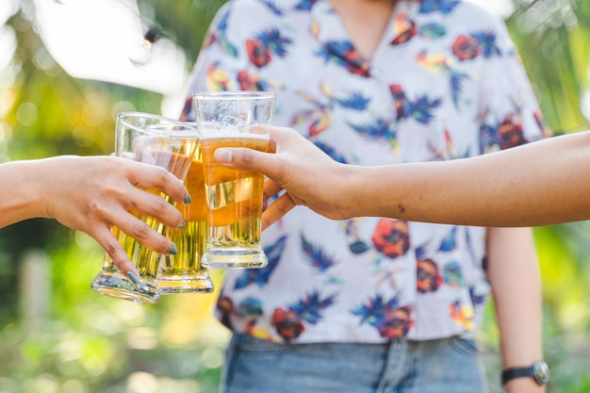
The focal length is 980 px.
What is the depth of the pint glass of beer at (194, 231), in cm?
216.4
